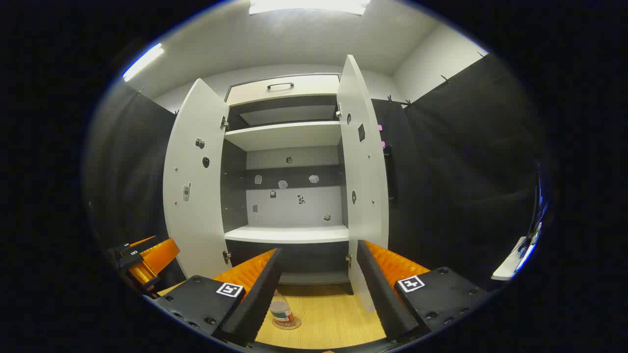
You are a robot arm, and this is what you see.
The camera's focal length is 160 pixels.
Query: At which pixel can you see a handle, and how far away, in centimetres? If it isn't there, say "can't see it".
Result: (281, 86), 57 cm
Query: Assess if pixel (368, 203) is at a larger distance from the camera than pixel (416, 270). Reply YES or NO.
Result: YES
